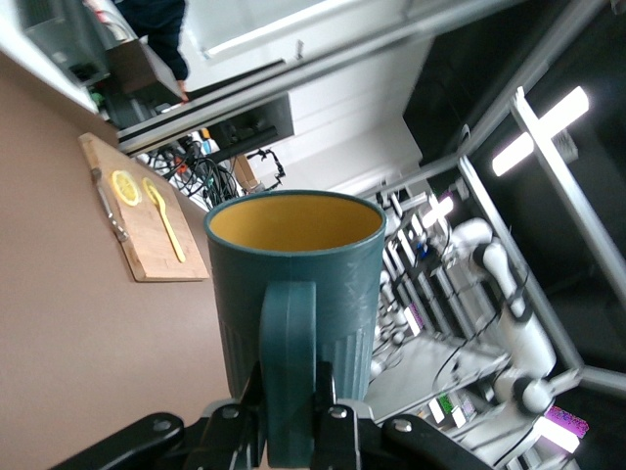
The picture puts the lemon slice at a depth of 59cm.
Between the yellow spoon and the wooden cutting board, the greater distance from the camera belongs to the yellow spoon.
